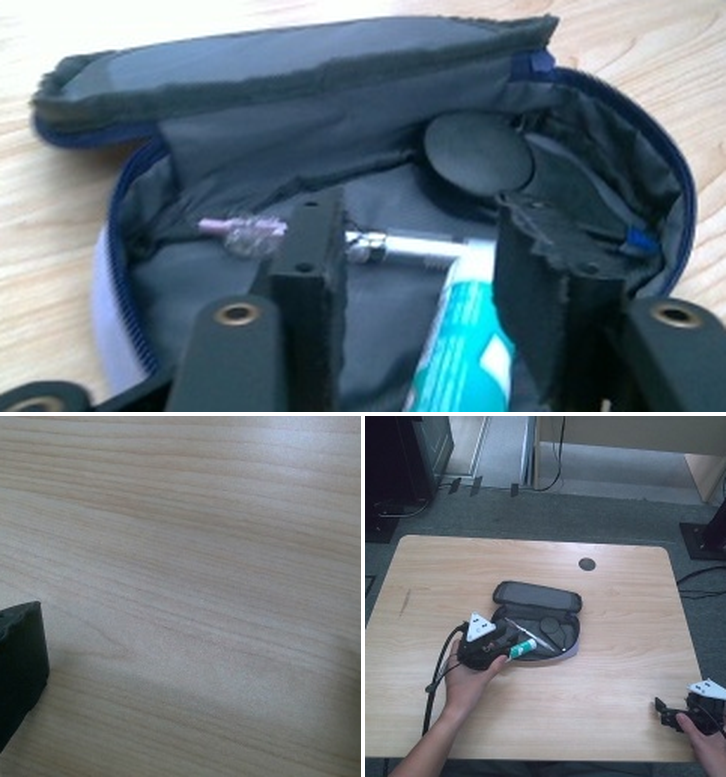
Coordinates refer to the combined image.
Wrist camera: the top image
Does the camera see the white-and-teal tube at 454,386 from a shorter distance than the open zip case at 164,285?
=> yes
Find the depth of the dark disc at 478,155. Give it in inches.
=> 8.1
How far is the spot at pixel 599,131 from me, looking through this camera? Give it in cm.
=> 23.4
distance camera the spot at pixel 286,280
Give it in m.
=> 0.075
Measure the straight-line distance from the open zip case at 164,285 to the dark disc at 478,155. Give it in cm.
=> 12.6
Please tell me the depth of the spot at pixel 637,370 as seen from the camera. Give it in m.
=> 0.065
